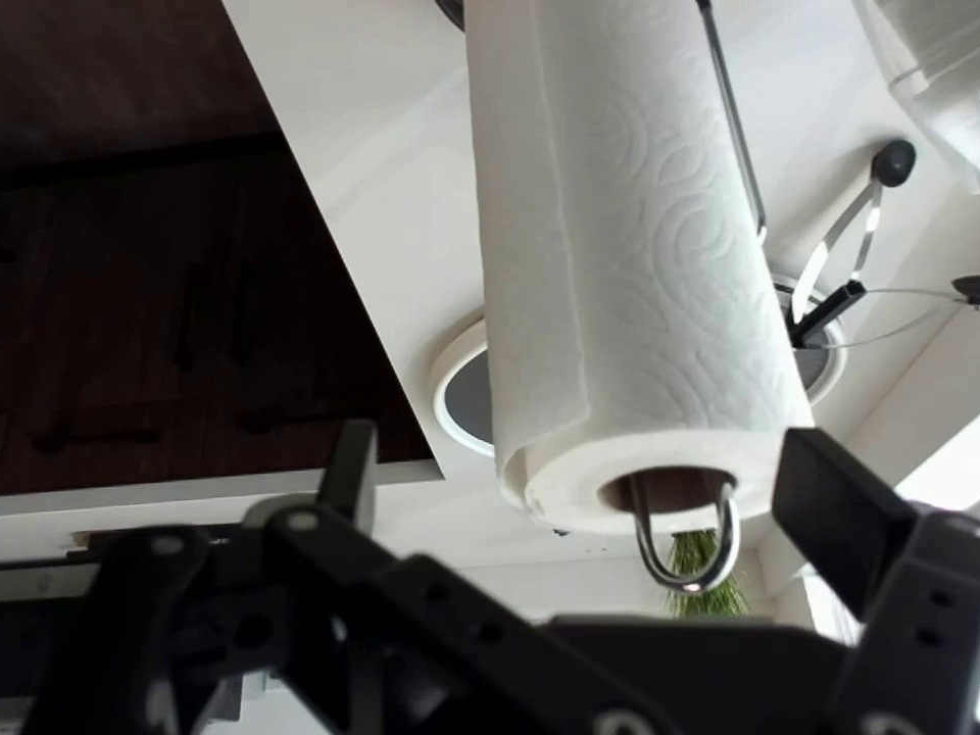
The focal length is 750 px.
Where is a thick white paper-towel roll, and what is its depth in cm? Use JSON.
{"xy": [644, 235], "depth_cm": 22.4}
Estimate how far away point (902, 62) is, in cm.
29.2
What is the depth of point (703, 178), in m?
0.24
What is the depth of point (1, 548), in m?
1.50
